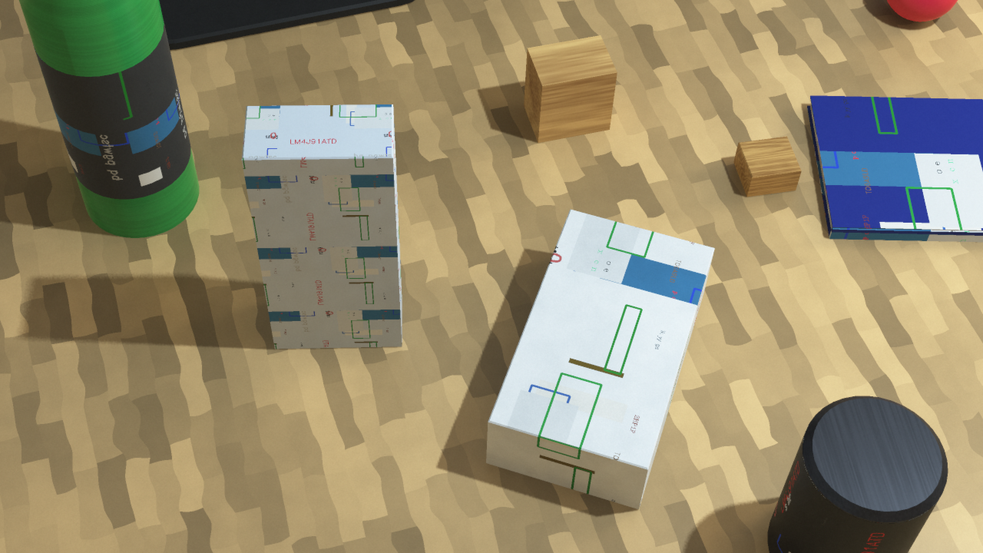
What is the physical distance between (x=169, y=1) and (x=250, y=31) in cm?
6.7

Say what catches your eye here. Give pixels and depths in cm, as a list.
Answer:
- block [767, 166]: 96.3 cm

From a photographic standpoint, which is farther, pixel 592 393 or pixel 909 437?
pixel 592 393

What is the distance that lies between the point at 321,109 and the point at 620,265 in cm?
21.7

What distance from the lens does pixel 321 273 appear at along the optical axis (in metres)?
0.829

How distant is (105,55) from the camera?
80.9cm

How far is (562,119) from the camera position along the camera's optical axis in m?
0.985

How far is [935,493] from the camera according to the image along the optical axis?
2.360ft

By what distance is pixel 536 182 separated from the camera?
3.206 feet

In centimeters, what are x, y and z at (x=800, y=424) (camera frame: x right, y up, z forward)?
(18.8, -9.0, 86.8)

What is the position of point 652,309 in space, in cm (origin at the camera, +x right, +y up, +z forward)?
(9.6, -2.0, 85.6)

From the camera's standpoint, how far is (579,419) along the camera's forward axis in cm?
80.9

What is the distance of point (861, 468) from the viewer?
0.725m

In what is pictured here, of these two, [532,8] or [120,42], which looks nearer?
[120,42]

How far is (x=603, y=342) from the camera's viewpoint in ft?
2.758

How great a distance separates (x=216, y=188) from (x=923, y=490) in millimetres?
502

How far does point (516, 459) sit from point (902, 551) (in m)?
0.220
